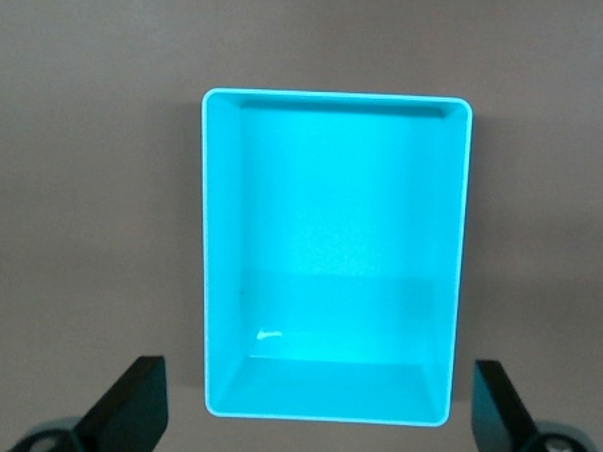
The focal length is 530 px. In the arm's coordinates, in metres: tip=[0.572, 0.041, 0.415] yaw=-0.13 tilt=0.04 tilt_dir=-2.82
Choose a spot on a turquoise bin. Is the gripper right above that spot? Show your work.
Turquoise bin: pixel (335, 191)
Going straight down, the gripper lands at: (358, 187)
Offset right in the picture ≈ -0.024 m
Offset up in the picture ≈ -0.004 m
Picture right, in the arm's axes = (cos(yaw), sin(yaw)) = (cos(-0.13), sin(-0.13)) = (0.992, -0.130)
Picture up, in the arm's axes = (-sin(yaw), cos(yaw)) = (0.130, 0.992)
Move = offset right · picture right + offset up · picture up = -0.024 · (0.992, -0.130) + (-0.004) · (0.130, 0.992) = (-0.024, -0.001) m
New position = tip + move = (0.572, 0.041) + (-0.024, -0.001) = (0.548, 0.040) m
Length of the move = √((-0.024)² + (-0.001)²) = 0.024 m
Lined up (within 0.02 m)? 0.024 ≥ 0.02, so no
